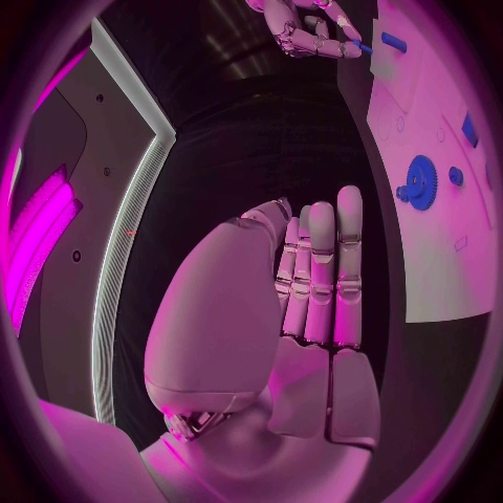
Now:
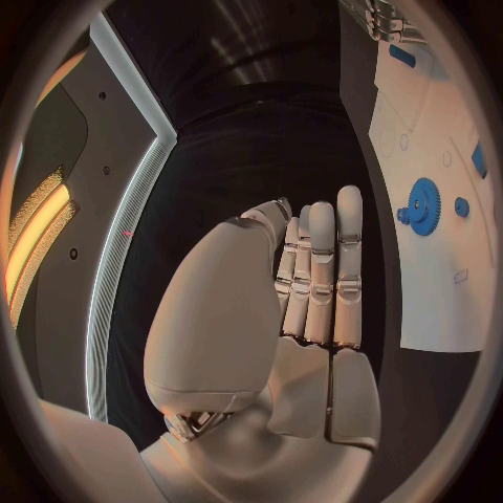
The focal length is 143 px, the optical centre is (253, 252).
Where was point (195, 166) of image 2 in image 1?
[195, 162]
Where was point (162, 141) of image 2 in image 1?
[161, 140]
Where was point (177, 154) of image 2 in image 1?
[176, 152]
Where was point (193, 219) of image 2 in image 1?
[195, 214]
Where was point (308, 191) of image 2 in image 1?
[309, 180]
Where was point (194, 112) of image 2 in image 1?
[192, 109]
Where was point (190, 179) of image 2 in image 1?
[190, 176]
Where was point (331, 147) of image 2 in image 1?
[330, 136]
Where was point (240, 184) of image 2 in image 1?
[241, 178]
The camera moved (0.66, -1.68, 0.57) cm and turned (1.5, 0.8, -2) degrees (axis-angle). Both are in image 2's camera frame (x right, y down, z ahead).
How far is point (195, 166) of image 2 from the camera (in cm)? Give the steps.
In image 1: (195, 162)
Lens distortion: too large to triangulate
Depth ≈ 102.3 cm
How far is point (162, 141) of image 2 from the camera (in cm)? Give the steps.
In image 1: (161, 140)
Lens distortion: too large to triangulate
Depth ≈ 120.3 cm
